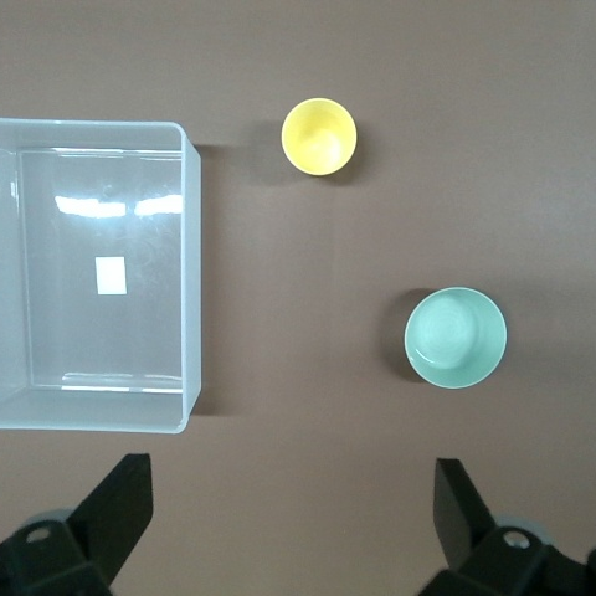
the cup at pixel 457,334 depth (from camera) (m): 0.606
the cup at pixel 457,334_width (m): 0.118
